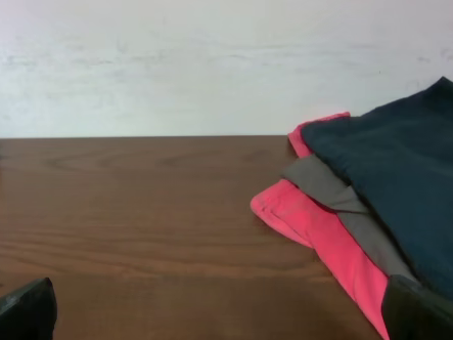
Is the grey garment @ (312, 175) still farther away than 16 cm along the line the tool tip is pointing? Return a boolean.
true
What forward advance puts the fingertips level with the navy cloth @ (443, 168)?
approx. 25.1 cm
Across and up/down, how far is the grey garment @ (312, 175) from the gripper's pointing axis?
right 12.0 cm, down 9.6 cm
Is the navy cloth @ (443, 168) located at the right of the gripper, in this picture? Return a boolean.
true
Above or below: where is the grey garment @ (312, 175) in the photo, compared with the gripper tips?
above
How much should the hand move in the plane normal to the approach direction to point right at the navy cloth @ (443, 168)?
right 23.6 cm, down 5.9 cm
